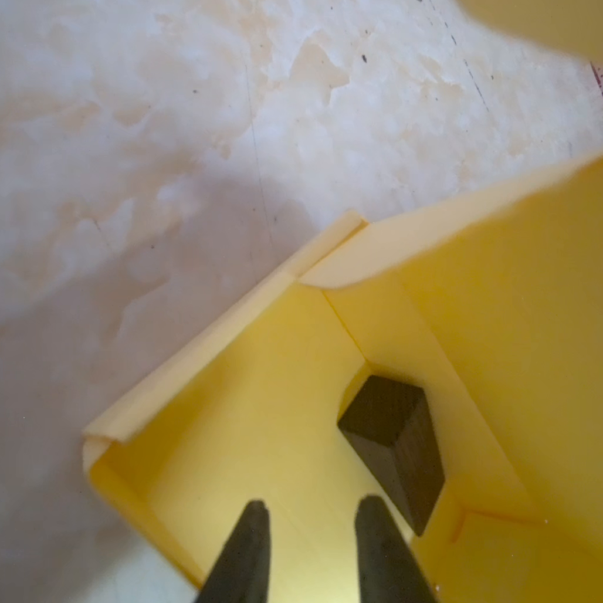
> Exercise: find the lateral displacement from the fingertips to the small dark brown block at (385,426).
I'd say 2.9 centimetres to the right.
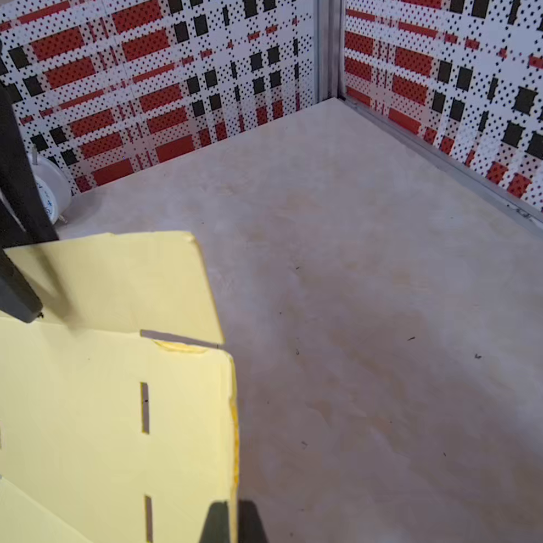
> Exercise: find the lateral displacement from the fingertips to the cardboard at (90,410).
I'd say 5.6 centimetres to the left.
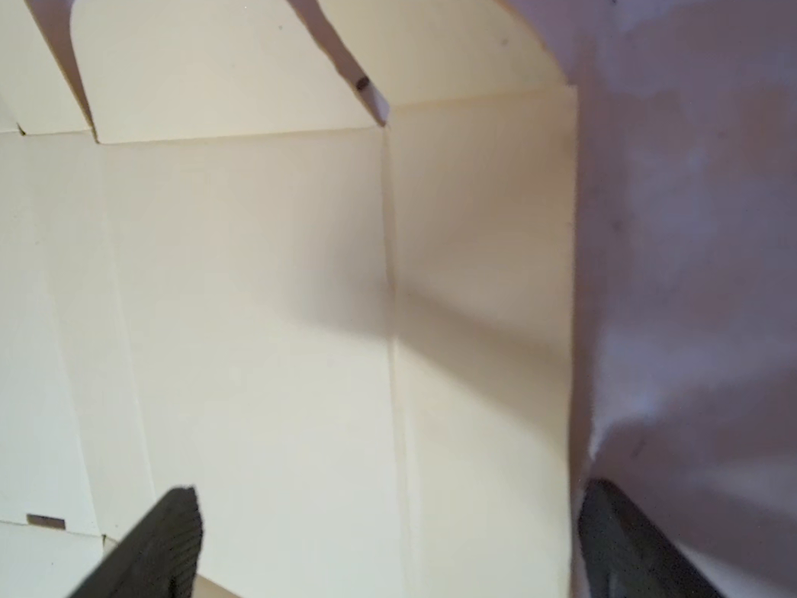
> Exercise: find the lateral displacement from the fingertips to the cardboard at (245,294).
I'd say 3.4 centimetres to the left.
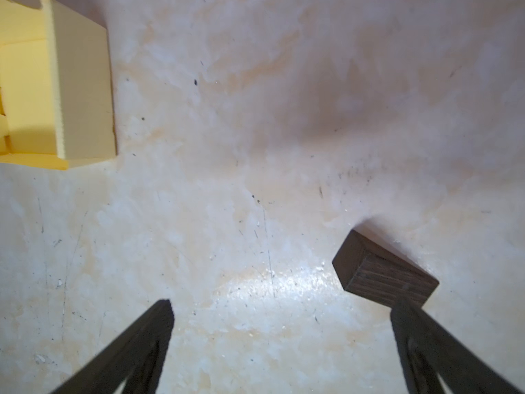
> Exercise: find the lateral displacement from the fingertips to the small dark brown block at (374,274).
I'd say 6.1 centimetres to the right.
